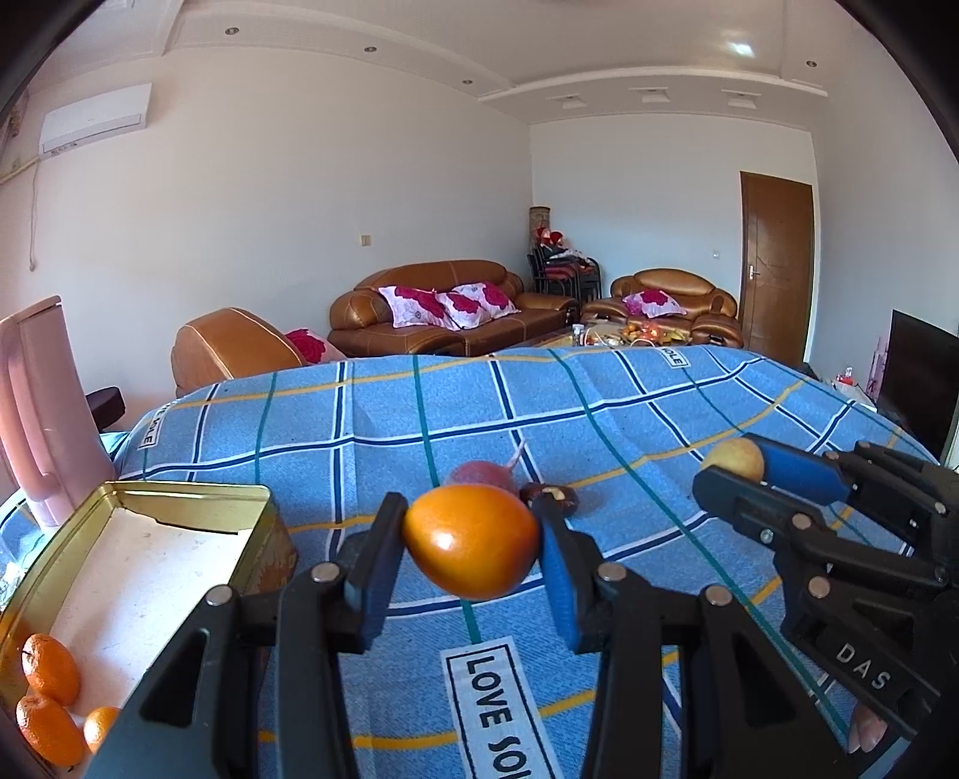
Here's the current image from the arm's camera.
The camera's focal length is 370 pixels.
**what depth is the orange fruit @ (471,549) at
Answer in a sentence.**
From the viewpoint of this photo, the orange fruit @ (471,549) is 92 mm away.

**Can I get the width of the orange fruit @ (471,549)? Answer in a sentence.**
Edge to edge, the orange fruit @ (471,549) spans 38 mm.

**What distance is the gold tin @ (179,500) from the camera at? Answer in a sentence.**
The scene depth at the gold tin @ (179,500) is 207 mm.

